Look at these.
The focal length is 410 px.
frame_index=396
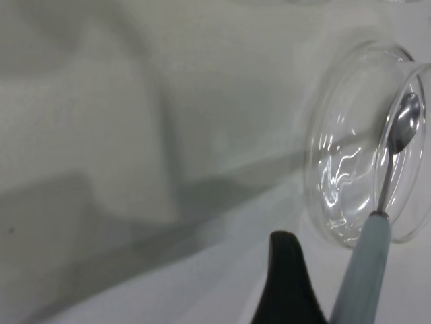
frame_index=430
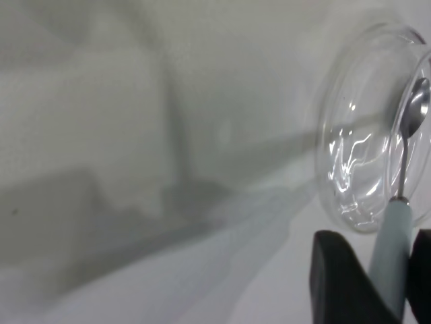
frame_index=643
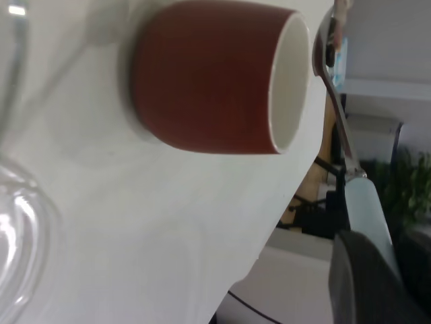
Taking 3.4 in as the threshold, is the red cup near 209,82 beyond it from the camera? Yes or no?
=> Yes.
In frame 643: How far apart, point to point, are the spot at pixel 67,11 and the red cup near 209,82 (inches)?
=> 3.0 in.
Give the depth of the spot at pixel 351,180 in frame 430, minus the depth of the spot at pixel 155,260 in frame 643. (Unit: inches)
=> -4.9 in.
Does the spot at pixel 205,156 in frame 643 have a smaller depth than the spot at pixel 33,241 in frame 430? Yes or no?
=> No.
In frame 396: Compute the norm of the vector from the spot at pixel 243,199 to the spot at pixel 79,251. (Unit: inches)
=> 2.4 in.
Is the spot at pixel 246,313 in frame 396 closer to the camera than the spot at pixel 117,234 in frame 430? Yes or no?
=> No.
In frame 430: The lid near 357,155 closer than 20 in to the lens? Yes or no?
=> Yes.
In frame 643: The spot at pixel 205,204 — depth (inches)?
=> 14.9 in.
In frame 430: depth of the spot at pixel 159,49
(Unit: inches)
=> 4.2 in.
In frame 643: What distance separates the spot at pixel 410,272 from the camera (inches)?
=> 3.9 in.
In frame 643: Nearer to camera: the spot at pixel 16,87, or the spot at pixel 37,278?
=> The spot at pixel 16,87.
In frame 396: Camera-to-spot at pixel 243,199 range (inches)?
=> 5.8 in.
